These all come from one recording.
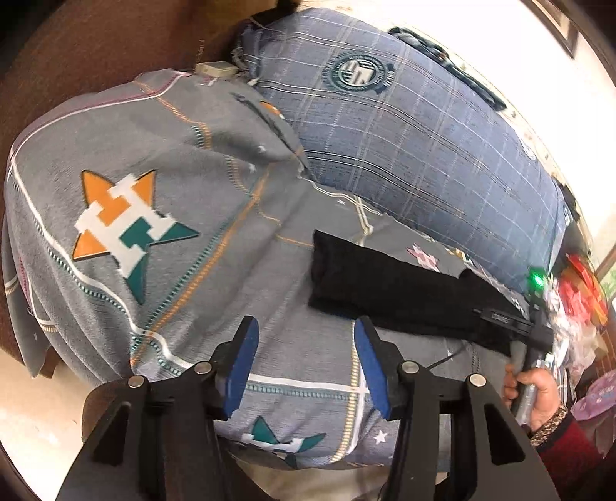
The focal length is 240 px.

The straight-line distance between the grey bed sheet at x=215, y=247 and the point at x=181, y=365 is 109 millimetres.
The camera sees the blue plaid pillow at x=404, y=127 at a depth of 459 millimetres.
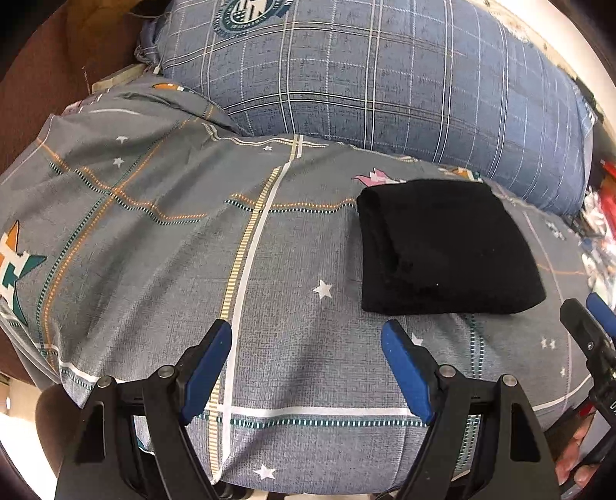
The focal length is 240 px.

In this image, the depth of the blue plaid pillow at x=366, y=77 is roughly 324 millimetres.
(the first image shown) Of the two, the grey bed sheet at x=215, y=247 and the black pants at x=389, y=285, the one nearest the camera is the grey bed sheet.
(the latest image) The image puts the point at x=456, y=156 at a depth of 394 millimetres.
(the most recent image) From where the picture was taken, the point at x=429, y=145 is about 391 millimetres away.
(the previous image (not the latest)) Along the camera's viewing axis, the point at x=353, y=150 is 488 millimetres out.
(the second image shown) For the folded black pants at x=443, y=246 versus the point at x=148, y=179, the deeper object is the point at x=148, y=179.
